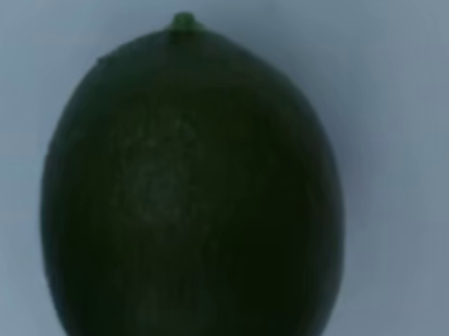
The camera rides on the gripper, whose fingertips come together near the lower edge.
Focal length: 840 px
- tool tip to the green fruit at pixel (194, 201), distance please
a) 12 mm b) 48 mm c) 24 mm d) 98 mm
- c
